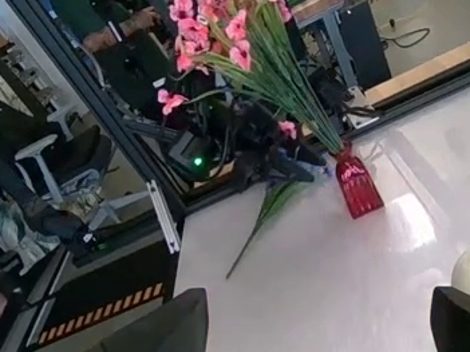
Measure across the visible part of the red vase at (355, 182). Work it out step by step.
Physical size ≈ 10.0 cm
Edge pixels: (342, 152), (368, 212)
Size in pixels = sqrt((368 - 342)^2 + (212 - 152)^2) = 65 px
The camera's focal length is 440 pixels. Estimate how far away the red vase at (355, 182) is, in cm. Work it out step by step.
Distance from the camera = focal length * physical size / size in pixels = 440 * 10.0 / 65 = 67.7 cm
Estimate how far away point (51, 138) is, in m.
2.554
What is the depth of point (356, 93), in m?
0.974
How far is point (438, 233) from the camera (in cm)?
57.2
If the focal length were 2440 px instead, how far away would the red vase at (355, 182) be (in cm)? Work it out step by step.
Distance from the camera = focal length * physical size / size in pixels = 2440 * 10.0 / 65 = 375.4 cm
